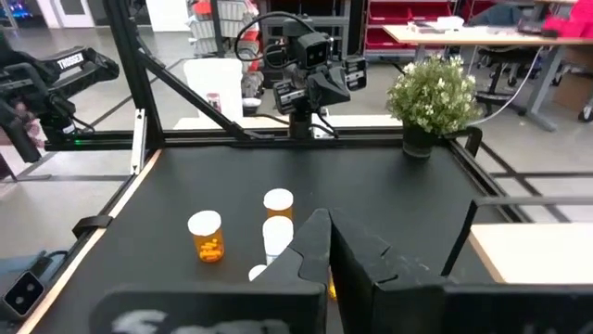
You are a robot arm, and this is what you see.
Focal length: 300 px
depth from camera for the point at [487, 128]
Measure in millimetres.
2713 millimetres
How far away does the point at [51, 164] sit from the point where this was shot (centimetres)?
231.9 centimetres
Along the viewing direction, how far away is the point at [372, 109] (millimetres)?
3021 millimetres
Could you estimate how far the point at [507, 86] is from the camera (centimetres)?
329.9 centimetres
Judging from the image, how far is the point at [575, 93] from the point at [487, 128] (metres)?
1.082 metres
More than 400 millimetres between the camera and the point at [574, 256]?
No
